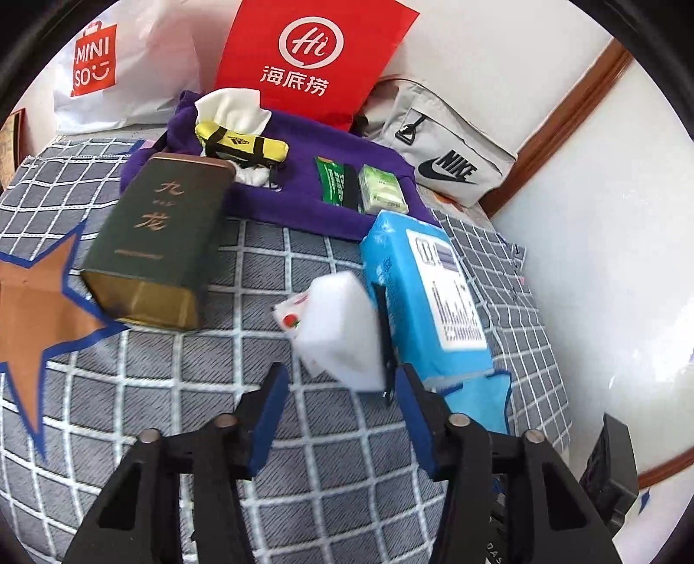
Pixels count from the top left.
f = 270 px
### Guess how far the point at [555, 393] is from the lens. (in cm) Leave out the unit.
32.9

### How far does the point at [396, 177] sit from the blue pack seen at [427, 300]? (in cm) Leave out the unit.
24.6

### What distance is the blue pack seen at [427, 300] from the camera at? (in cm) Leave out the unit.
19.9

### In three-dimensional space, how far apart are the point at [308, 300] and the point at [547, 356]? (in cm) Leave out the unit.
45.2

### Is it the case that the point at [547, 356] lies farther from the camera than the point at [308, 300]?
yes

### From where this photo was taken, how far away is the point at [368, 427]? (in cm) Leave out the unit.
18.4

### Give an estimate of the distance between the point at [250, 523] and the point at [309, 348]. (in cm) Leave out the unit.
12.3

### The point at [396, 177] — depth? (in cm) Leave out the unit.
36.1

